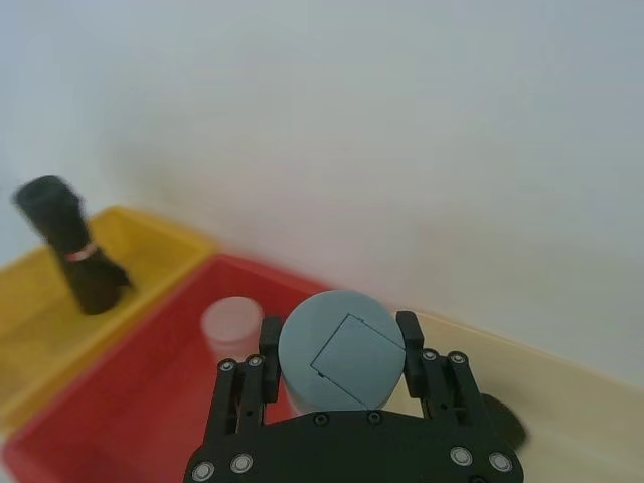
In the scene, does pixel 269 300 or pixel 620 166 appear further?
pixel 269 300

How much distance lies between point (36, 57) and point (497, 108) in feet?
1.678

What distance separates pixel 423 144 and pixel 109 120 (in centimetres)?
37.5

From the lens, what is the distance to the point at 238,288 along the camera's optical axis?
0.436 metres

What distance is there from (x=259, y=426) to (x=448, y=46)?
21.9cm

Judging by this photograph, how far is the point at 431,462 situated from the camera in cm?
9.3

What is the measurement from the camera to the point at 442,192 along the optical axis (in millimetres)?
282

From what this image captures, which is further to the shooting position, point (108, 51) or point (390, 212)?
point (108, 51)

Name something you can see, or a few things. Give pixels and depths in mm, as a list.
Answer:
- blue-lidded jar [340,346]: 143 mm
- looser black roll [76,257]: 400 mm

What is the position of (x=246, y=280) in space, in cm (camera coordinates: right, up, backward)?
(-8.3, -4.2, -42.2)

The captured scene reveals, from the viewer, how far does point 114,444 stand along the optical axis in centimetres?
33.8

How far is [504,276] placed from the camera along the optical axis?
11.56 inches

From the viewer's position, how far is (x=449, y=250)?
12.13 inches

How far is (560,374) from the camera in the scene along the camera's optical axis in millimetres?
305

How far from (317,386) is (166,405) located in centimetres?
28.7

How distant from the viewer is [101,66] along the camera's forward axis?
40.8 cm

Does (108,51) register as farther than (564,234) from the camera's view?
Yes

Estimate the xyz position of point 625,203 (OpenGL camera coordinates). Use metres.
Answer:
(0.170, 0.021, -0.220)
